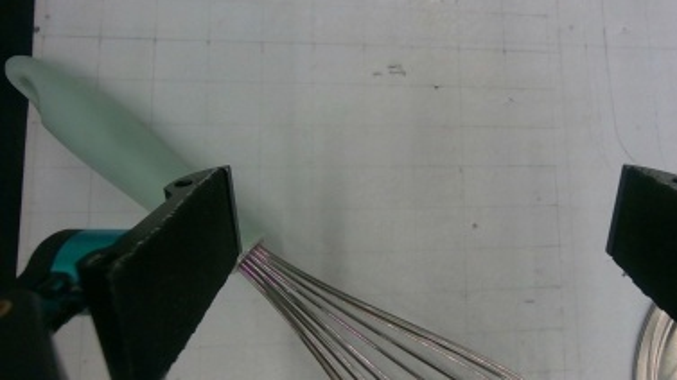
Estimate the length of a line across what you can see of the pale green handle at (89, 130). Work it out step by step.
True size ≈ 2.5 cm
Edges: (73, 151), (114, 100)
Size in pixels = sqrt((114 - 73)^2 + (151 - 100)^2) = 65 px
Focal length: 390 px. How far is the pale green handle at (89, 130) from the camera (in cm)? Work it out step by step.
Depth = focal length * true size / size in pixels = 390 * 2.5 / 65 = 15.0 cm
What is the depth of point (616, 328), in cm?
18.2
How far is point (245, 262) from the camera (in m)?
0.168
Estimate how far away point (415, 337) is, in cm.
17.3
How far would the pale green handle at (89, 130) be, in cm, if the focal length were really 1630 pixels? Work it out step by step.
Depth = focal length * true size / size in pixels = 1630 * 2.5 / 65 = 62.7 cm
